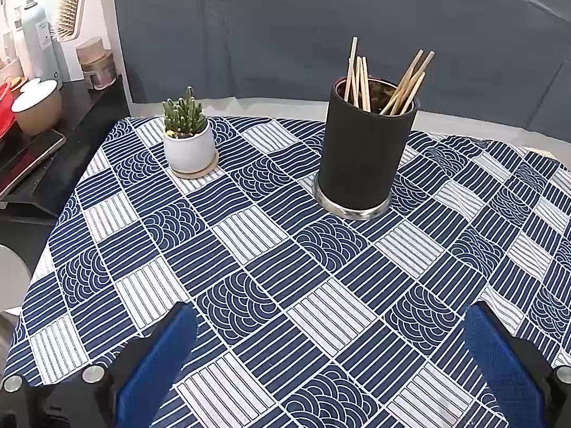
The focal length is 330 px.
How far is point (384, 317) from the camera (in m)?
0.361
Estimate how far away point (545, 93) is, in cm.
62.5
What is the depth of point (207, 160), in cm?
46.6
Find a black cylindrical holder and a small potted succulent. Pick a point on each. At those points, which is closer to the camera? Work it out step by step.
Black cylindrical holder: pixel (363, 146), depth ≈ 37.5 cm
Small potted succulent: pixel (187, 136), depth ≈ 43.0 cm
Comparison: 37.5 < 43.0
Closer: black cylindrical holder
